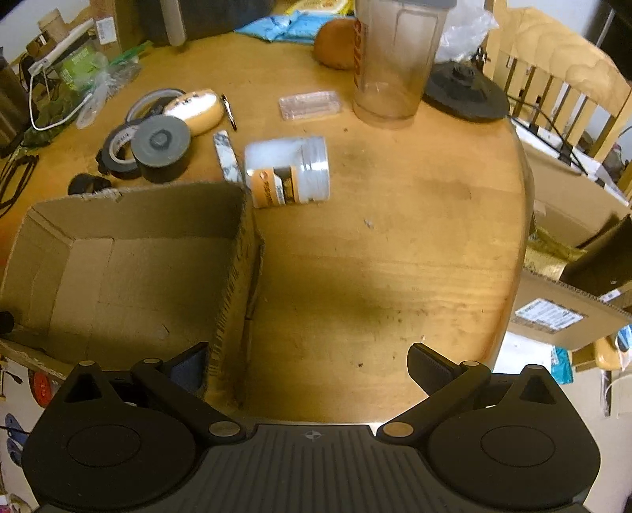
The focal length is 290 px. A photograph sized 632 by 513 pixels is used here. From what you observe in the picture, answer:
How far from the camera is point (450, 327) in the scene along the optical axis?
208 millimetres

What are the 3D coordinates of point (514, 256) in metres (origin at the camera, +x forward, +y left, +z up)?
(0.227, -0.187, 0.016)

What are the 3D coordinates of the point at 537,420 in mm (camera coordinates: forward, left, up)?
(49, -54, -35)

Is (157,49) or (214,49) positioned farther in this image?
(157,49)

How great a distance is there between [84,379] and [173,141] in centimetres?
23.2

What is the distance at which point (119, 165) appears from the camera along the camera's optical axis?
0.25m

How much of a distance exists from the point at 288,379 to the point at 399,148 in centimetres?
23.9

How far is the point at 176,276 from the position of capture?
224mm

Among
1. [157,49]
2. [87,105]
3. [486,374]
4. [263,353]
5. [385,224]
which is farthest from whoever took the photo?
[157,49]

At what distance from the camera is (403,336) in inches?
8.18

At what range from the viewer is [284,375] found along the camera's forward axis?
0.20 metres

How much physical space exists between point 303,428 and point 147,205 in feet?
0.65

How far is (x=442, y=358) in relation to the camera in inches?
4.06

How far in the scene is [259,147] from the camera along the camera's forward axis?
20.9 cm

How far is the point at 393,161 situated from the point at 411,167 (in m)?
0.02

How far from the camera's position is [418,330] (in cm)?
20.9

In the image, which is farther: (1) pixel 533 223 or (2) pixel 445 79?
(2) pixel 445 79

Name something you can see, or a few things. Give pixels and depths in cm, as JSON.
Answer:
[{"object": "white jar", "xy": [286, 172], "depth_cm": 20.5}]
